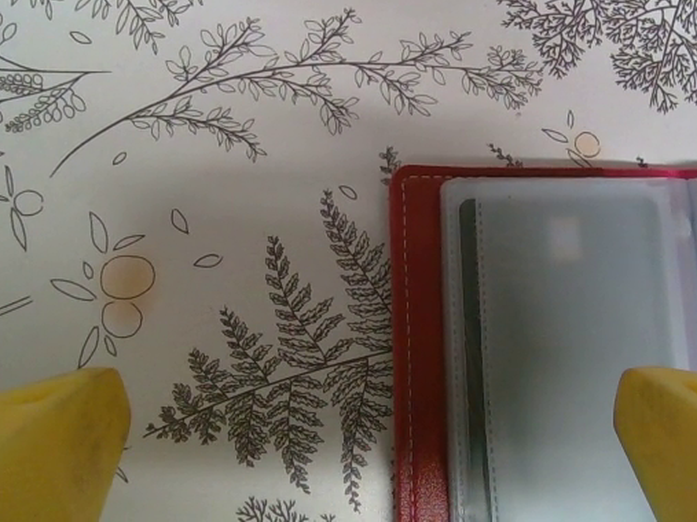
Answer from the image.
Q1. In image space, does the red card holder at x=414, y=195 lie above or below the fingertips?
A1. above

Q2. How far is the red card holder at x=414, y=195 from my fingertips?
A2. 2 inches

